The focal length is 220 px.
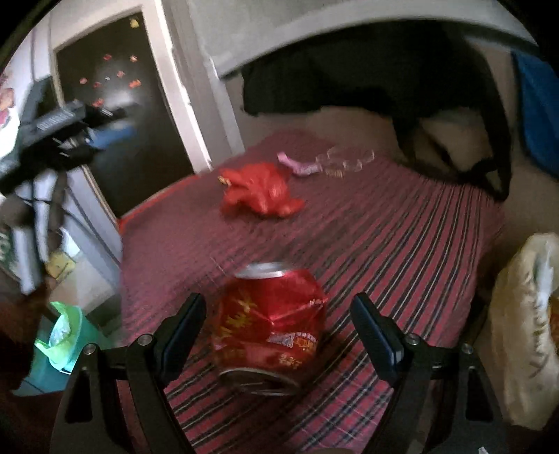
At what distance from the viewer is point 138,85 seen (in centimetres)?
145.6

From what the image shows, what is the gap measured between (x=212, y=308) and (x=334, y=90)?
445 millimetres

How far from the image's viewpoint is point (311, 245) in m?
0.239

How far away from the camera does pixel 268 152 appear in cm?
52.9

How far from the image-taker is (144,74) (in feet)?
4.668

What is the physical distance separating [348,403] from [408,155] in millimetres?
377

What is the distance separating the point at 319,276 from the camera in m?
0.203

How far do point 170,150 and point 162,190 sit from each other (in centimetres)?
44.6

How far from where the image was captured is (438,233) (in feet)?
0.660

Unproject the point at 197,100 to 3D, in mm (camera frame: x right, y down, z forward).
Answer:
(-343, -537, 749)

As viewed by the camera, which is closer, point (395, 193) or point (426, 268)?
point (426, 268)

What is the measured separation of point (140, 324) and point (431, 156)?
508 mm

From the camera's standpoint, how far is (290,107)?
50.9cm

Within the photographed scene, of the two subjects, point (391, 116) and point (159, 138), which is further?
point (159, 138)

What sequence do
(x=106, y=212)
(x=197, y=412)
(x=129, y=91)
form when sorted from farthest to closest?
(x=129, y=91) > (x=106, y=212) > (x=197, y=412)

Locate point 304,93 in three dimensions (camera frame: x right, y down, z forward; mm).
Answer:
(60, -325, 448)

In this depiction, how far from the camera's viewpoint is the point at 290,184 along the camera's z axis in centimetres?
36.8

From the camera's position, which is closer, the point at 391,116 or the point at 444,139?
the point at 444,139

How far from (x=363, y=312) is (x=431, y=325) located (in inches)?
3.92

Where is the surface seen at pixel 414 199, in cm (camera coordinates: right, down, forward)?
(19.2, -4.2, 26.2)

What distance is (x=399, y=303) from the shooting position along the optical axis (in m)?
0.156

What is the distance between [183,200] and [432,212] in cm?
46.3

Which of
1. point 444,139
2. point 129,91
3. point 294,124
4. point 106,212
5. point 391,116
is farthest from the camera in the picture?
point 129,91
